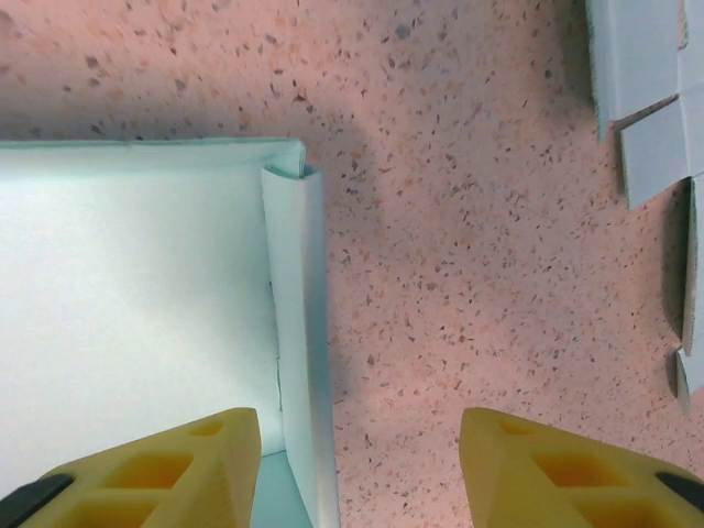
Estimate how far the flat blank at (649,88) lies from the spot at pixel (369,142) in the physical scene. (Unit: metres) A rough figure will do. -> Roughly 0.13 m in a straight line.
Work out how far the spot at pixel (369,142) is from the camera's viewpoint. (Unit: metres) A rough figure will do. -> The spot at pixel (369,142) sits about 0.14 m away.
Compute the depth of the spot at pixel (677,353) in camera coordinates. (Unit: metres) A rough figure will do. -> Its depth is about 0.24 m.
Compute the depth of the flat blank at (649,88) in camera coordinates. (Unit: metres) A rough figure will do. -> About 0.18 m.
